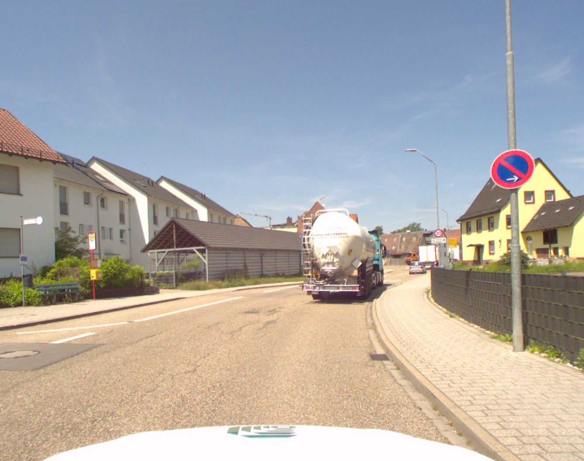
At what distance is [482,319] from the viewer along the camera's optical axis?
9.33 m

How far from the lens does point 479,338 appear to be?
26.0 ft

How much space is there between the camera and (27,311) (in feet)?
43.2

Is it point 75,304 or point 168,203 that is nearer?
point 75,304

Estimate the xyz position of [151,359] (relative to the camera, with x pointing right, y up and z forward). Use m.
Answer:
(-2.35, -2.11, 6.67)

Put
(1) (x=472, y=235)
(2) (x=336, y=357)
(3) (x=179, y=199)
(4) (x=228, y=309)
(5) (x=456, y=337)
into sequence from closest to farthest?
(2) (x=336, y=357) < (5) (x=456, y=337) < (4) (x=228, y=309) < (3) (x=179, y=199) < (1) (x=472, y=235)

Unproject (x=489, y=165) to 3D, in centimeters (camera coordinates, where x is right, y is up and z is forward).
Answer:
(313, 101, 724)

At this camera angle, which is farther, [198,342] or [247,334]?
[247,334]

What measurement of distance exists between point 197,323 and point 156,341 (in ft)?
9.66

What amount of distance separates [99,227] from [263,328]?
97.1 ft

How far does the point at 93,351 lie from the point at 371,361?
498 cm

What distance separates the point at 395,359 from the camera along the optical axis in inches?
263

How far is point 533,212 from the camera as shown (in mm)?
51376

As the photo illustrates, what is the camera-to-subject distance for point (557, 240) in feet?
154

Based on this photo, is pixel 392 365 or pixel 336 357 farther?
pixel 336 357

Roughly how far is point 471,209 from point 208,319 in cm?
5580

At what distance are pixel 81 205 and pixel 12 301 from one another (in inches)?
815

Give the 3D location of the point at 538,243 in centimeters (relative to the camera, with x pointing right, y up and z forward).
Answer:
(2691, -161, 4948)

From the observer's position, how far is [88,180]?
35.3 m

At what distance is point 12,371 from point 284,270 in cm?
3315

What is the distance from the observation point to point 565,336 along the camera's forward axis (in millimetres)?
6040

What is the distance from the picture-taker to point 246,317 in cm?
1255

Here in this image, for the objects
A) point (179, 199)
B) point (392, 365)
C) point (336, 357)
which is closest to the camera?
point (392, 365)
